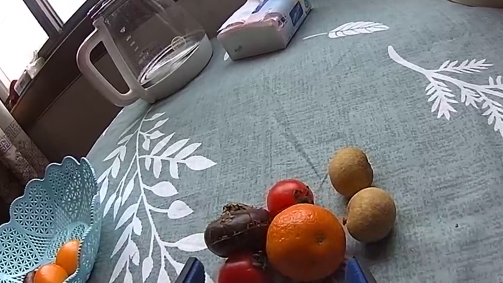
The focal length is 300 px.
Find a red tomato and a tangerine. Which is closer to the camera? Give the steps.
Red tomato: at (287, 192), depth ≈ 17.1 cm
Tangerine: at (306, 236), depth ≈ 13.5 cm
Depths: 13.5 < 17.1
Closer: tangerine
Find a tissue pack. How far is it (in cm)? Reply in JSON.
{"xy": [262, 26], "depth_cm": 32.8}
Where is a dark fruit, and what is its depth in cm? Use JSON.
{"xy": [241, 227], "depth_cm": 15.5}
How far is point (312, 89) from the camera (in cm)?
25.6
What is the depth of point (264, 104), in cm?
27.4
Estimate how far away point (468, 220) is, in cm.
13.0
